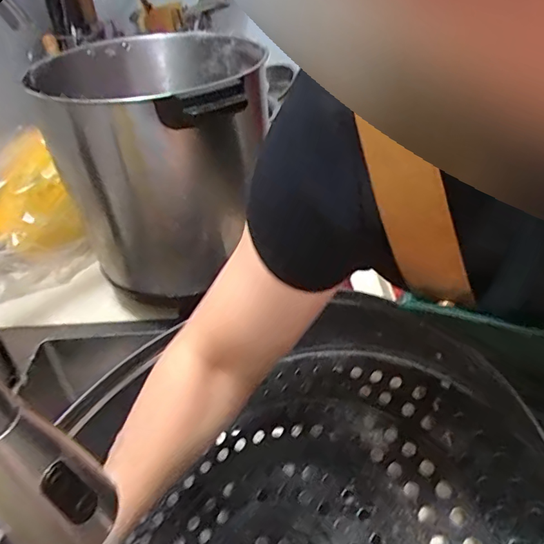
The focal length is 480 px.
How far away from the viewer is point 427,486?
39.8 cm

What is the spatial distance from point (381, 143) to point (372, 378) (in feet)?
1.12

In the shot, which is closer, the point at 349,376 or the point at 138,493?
the point at 138,493

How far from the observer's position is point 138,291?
0.61 metres

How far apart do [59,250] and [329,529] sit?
1.737 ft

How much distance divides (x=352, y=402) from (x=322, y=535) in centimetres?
12.8

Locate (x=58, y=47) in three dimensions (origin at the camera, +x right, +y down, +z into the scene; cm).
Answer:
(-35.2, -37.0, 79.2)

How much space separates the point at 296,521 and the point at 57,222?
19.87 inches

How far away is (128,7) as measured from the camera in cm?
110.9

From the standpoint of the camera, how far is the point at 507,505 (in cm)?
35.8

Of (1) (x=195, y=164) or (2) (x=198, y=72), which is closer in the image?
(1) (x=195, y=164)

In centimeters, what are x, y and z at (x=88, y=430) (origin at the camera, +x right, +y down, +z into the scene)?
(-20.6, 17.8, 53.9)

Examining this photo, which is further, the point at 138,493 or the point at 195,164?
the point at 195,164

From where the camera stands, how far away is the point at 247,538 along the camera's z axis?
44.1cm

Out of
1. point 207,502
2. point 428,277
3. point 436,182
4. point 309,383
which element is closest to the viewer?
point 436,182

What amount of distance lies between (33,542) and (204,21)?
111.4 centimetres

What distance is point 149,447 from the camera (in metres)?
0.38

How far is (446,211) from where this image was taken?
21.4 centimetres

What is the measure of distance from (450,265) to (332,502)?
0.944 ft

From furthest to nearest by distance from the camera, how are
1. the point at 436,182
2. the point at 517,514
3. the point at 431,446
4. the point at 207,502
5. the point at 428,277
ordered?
the point at 207,502 > the point at 431,446 > the point at 517,514 > the point at 428,277 > the point at 436,182

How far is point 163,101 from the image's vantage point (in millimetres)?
420

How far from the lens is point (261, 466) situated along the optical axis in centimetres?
49.1

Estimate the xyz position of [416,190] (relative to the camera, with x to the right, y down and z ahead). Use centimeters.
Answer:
(6.4, -3.6, 21.3)
